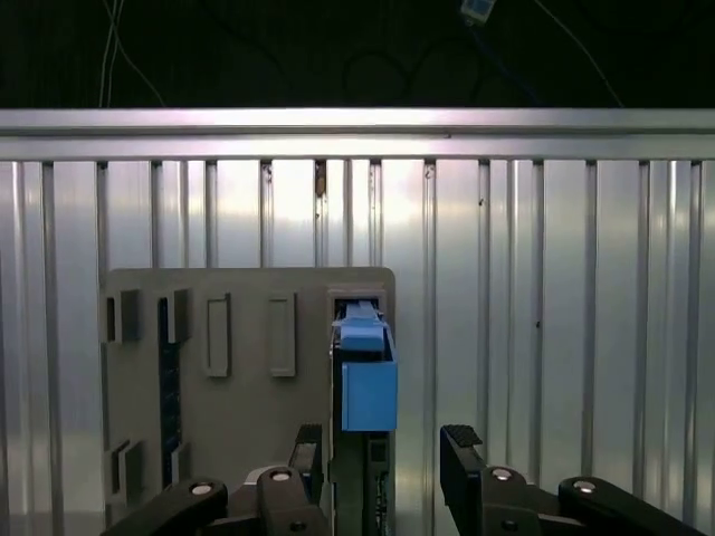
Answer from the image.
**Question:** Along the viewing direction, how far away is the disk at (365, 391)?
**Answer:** From the lens, the disk at (365, 391) is about 0.166 metres away.

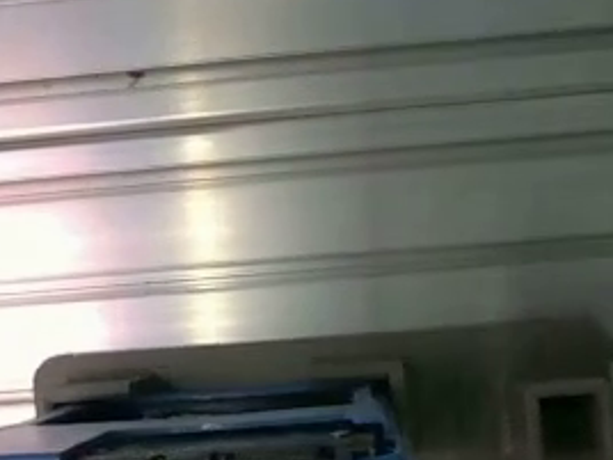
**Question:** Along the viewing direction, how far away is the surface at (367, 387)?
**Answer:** From the lens, the surface at (367, 387) is about 0.310 metres away.

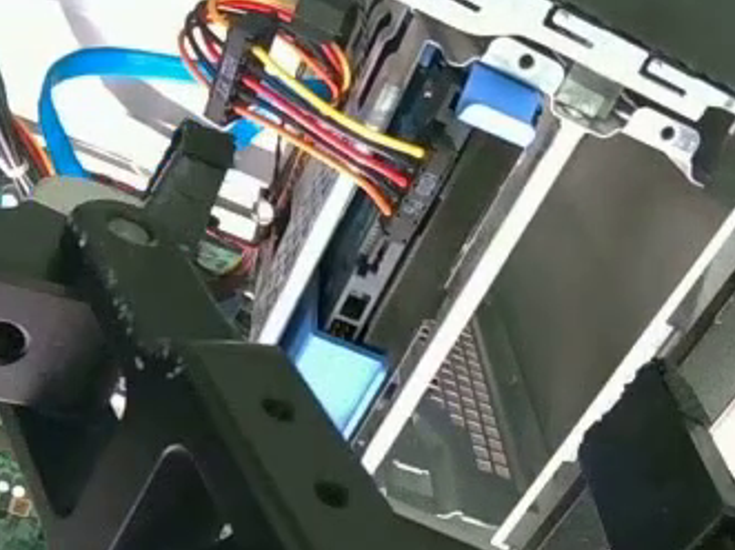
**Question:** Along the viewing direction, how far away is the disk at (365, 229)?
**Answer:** From the lens, the disk at (365, 229) is about 0.210 metres away.

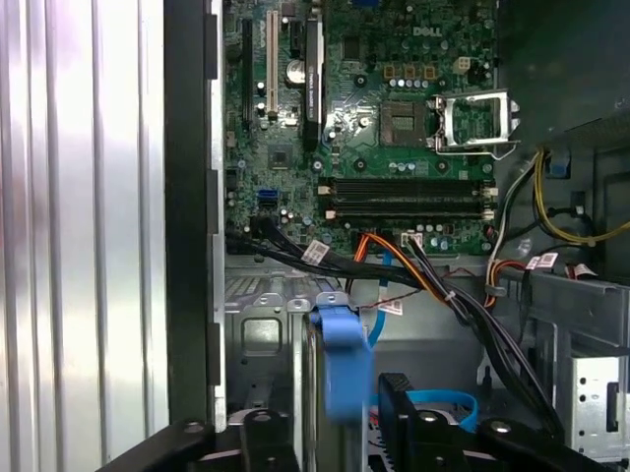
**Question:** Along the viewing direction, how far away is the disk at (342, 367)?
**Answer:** From the lens, the disk at (342, 367) is about 0.185 metres away.

